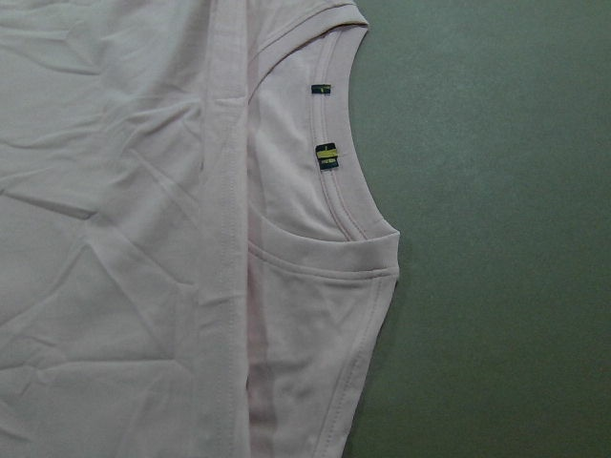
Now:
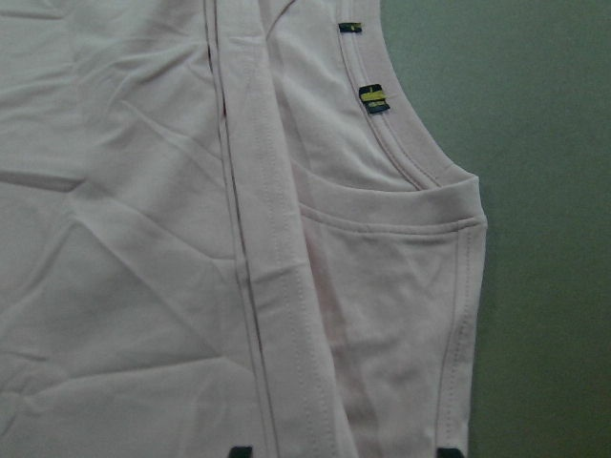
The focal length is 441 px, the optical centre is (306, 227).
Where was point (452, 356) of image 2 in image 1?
[344, 382]
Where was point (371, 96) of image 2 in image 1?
[326, 154]
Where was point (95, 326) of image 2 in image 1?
[89, 325]
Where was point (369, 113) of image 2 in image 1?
[321, 168]
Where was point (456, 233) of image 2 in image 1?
[371, 280]
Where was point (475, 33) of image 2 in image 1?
[431, 97]
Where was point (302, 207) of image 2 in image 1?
[251, 247]
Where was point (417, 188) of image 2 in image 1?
[347, 238]
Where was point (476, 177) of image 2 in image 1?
[398, 233]
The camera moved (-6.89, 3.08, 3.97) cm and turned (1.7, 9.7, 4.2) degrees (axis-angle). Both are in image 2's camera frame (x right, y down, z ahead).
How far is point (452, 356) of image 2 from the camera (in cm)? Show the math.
Same point in image 1: (344, 382)
Lens distortion: small
Corrected for the turn = (344, 382) rotated by (-1.7, -9.7, -4.2) degrees = (281, 396)
Shift in x = 281 - 452 = -171 px
Pixels from centre = 281 - 306 = -25 px
Depth = (focal length · move right - pixels from centre · move ahead) / shift = (441 · (-6.89) - (-25) · 3.97) / (-171) = (-3038.49 - (-99.25)) / (-171) = -2939.24 / (-171) = 17.2 cm
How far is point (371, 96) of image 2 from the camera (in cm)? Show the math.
Same point in image 1: (326, 154)
Lens distortion: small
Corrected for the turn = (326, 154) rotated by (-1.7, -9.7, -4.2) degrees = (246, 168)
Shift in x = 246 - 371 = -125 px
Pixels from centre = 246 - 306 = -60 px
Depth = (focal length · move right - pixels from centre · move ahead) / shift = (441 · (-6.89) - (-60) · 3.97) / (-125) = (-3038.49 - (-238.2)) / (-125) = -2800.29 / (-125) = 22.4 cm
